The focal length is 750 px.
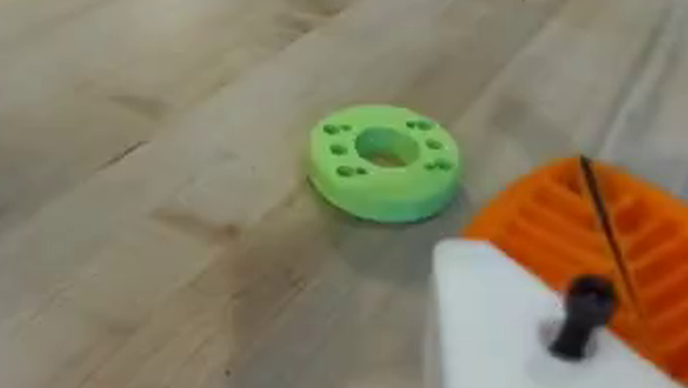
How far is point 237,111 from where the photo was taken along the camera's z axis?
0.477 metres

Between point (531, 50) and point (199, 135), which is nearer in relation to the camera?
point (199, 135)

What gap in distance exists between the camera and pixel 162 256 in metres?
0.379

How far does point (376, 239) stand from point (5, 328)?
17.7 cm

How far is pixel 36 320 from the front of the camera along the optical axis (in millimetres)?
343

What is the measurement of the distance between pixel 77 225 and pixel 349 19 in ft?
0.927

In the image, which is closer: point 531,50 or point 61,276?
point 61,276

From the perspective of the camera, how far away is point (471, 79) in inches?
21.21

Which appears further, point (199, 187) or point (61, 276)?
point (199, 187)

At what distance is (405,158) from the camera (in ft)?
1.452

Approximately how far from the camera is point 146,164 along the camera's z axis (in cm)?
42.9

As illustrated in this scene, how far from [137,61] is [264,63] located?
8.3cm

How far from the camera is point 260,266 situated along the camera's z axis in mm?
380

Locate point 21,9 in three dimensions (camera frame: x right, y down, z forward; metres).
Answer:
(-0.224, -0.129, 0.540)

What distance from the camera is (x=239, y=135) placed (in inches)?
18.00

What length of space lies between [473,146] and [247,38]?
18.5cm

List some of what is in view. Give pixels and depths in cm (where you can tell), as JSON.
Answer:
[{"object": "disc", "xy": [384, 164], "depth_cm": 44.7}, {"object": "white holder", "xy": [492, 378]}, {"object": "black screw", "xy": [581, 318]}]

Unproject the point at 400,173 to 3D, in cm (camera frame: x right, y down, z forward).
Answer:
(3.2, -1.2, 41.5)
